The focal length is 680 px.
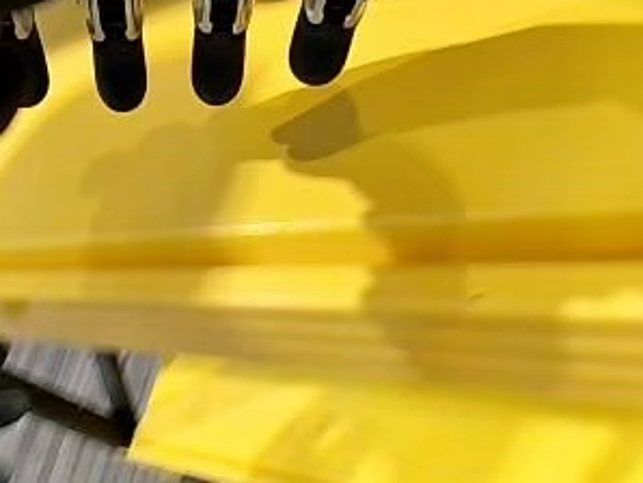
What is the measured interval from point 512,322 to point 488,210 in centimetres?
2.7

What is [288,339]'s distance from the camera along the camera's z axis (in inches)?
6.92

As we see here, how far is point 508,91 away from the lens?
0.588 ft

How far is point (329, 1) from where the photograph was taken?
136mm

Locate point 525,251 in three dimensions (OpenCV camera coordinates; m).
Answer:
(0.040, 0.002, 0.155)

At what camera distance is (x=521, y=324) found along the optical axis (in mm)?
144

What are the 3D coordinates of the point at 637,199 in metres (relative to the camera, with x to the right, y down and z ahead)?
(0.057, -0.008, 0.146)

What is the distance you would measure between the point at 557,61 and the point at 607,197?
0.04 metres

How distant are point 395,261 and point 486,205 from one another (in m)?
0.02

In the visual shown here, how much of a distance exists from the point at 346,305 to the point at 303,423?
0.44 meters

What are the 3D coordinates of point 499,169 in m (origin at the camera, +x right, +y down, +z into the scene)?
(0.038, -0.016, 0.165)

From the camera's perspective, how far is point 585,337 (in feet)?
0.47

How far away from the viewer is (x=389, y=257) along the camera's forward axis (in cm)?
16.4

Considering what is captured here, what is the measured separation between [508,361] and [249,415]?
482mm

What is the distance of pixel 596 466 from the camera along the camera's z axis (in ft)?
1.52

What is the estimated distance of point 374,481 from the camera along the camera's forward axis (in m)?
0.52

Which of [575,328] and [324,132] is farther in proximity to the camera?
[324,132]

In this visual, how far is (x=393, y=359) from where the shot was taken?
0.17 metres

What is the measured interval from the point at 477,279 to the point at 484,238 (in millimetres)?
11
